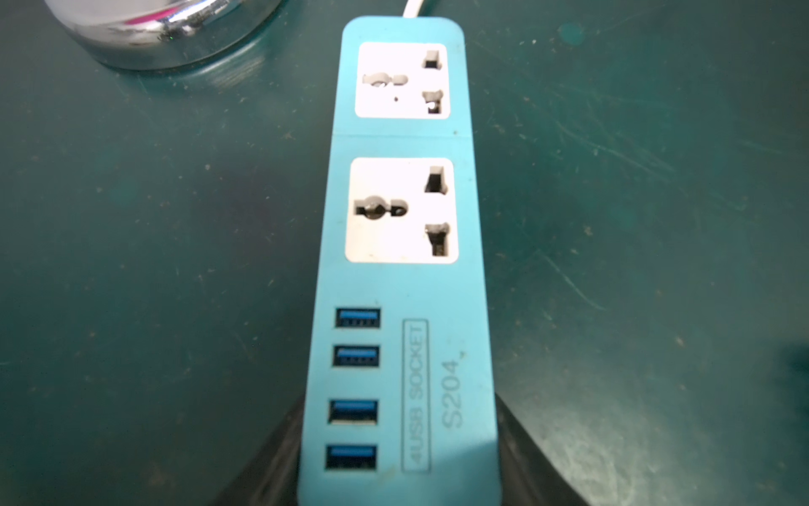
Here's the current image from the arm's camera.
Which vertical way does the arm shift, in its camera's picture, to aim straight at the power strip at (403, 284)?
Direction: up.

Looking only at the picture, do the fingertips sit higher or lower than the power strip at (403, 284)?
The fingertips are lower in the picture.

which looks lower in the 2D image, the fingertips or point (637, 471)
Point (637, 471) is lower in the 2D image.

